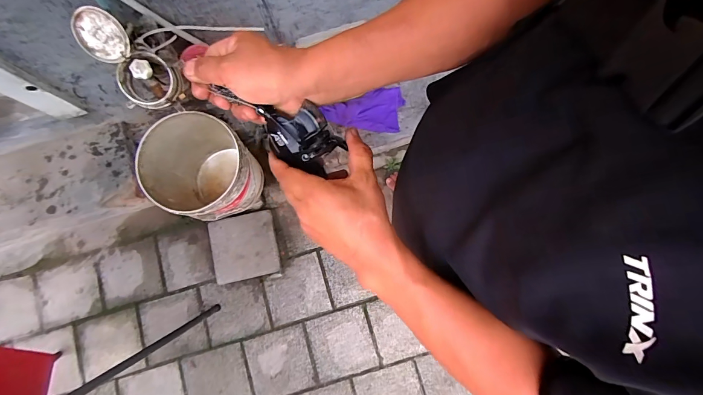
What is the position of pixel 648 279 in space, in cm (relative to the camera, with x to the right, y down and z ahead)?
(14.0, 3.9, 16.0)

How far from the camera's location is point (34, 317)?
128.8 cm

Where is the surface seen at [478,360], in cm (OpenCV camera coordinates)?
(11.6, 15.0, 31.2)

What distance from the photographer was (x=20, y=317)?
129.2 centimetres

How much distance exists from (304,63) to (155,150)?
0.875m

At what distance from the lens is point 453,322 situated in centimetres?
32.7

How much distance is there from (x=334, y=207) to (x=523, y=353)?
212 mm

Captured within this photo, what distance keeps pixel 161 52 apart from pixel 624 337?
1.027 meters

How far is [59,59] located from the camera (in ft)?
2.963

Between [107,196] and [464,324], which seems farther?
[107,196]

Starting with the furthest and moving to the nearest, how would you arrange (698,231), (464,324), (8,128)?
(8,128)
(464,324)
(698,231)

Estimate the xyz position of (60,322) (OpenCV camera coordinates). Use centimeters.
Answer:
(-110.0, 47.3, 128.4)

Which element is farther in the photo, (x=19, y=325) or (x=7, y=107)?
(x=19, y=325)

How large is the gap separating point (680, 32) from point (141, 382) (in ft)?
5.307

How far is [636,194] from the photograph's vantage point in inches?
6.25

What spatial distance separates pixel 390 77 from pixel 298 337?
3.850 ft

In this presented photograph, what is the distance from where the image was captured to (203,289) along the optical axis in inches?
52.17

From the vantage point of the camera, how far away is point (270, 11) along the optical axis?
97.0 centimetres

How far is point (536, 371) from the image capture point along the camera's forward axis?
289 millimetres

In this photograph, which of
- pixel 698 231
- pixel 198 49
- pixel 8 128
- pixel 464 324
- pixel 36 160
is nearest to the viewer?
pixel 698 231

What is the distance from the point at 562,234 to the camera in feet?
0.646

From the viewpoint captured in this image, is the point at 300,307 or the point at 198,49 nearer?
the point at 198,49

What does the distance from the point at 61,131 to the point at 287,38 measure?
0.887 meters
